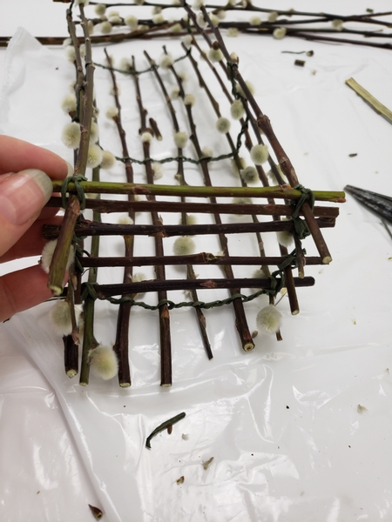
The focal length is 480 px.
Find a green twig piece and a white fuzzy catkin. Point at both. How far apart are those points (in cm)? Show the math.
Green twig piece: at (164, 427), depth ≈ 20.1 cm
White fuzzy catkin: at (64, 317), depth ≈ 19.6 cm
Offset across the image ≈ 6.1 cm
Depth offset = 20.1 − 19.6 = 0.5 cm
Straight-line distance = √(offset across the image² + depth offset²) = √(6.1² + 0.5²) = 6.1 cm
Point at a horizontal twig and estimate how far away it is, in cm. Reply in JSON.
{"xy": [195, 207], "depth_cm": 18.5}
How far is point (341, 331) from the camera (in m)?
0.234
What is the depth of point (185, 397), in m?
0.211
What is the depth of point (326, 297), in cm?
24.6
